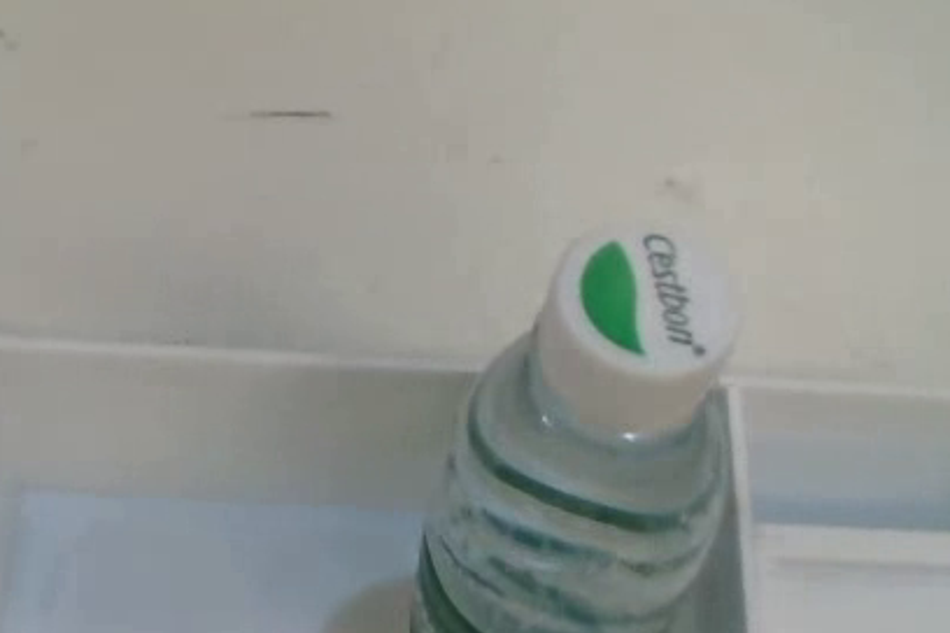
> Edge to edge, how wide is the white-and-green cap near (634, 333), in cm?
~3.3 centimeters.
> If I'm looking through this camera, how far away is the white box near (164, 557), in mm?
~402 millimeters.
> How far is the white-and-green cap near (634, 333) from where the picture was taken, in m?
~0.250 meters.
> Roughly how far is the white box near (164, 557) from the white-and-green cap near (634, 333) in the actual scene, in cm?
~19.4 centimeters.
